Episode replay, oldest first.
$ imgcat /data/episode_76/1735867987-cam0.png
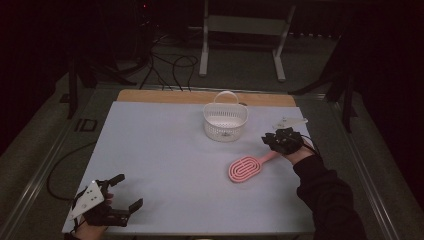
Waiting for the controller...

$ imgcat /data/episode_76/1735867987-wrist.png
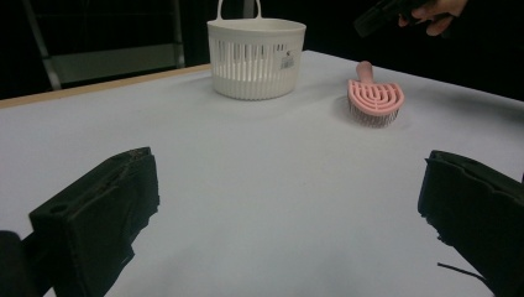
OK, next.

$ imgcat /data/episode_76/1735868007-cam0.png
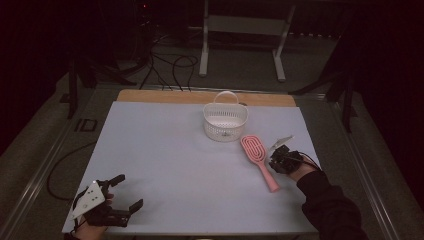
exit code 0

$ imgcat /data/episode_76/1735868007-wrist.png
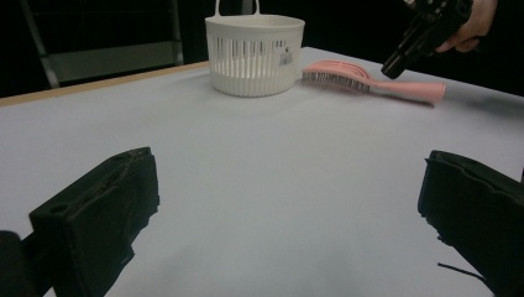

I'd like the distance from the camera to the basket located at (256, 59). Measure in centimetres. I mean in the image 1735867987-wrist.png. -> 37.5 centimeters.
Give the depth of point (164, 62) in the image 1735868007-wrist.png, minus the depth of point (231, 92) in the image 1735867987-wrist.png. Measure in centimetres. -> 147.2 centimeters.
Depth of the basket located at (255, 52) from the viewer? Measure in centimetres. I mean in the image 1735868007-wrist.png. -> 37.0 centimeters.
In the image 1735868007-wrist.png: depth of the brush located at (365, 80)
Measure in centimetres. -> 43.8 centimeters.
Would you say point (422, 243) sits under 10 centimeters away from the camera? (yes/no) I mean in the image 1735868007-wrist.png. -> No.
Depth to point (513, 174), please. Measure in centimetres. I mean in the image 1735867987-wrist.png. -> 28.6 centimeters.
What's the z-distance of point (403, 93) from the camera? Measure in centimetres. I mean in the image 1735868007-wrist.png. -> 43.1 centimeters.
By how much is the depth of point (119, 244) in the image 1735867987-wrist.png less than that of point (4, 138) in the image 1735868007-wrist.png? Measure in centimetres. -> 21.5 centimeters.
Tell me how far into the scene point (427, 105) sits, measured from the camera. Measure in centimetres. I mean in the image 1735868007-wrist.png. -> 42.6 centimeters.
